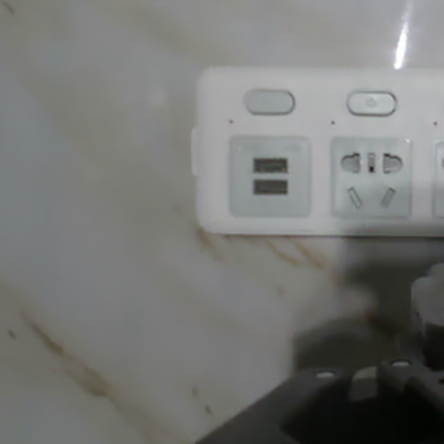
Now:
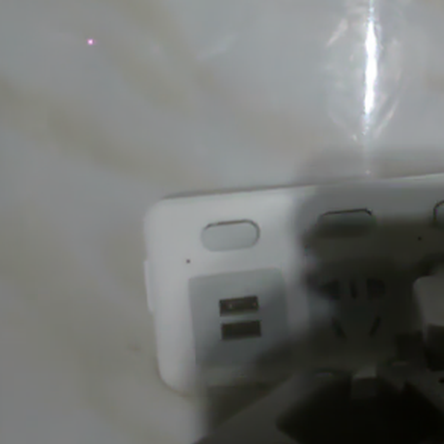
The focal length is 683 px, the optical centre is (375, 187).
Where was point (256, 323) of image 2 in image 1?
[284, 182]
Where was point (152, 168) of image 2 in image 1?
[207, 52]
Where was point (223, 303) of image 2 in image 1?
[257, 162]
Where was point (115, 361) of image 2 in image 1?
[156, 220]
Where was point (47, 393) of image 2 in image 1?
[94, 241]
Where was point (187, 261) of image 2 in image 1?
[230, 121]
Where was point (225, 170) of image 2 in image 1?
[269, 60]
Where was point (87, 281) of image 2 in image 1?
[139, 145]
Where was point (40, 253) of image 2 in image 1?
[102, 117]
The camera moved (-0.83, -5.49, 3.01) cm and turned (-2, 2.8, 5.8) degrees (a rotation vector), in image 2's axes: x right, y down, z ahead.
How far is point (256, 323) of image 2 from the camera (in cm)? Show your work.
Same point in image 1: (284, 182)
Lens distortion: small
With the camera's turn undone = (284, 182) rotated by (2, -2.8, -5.8) degrees = (249, 169)
Parallax in y = 169 − 323 = -154 px
Pixels from centre = 169 − 187 = -18 px
Depth = (focal length × move down − pixels from centre × move ahead) ÷ parallax = (683 × (-5.49) − (-18) × 3.01) ÷ (-154) = (-3749.67 − (-54.18)) ÷ (-154) = -3695.49 ÷ (-154) = 24.0 cm
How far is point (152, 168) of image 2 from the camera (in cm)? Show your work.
Same point in image 1: (207, 52)
Lens distortion: small
With the camera's turn undone = (207, 52) rotated by (2, -2.8, -5.8) degrees = (155, 45)
Parallax in y = 45 − 168 = -123 px
Pixels from centre = 45 − 187 = -142 px
Depth = (focal length × move down − pixels from centre × move ahead) ÷ parallax = (683 × (-5.49) − (-142) × 3.01) ÷ (-123) = (-3749.67 − (-427.42)) ÷ (-123) = -3322.25 ÷ (-123) = 27.0 cm
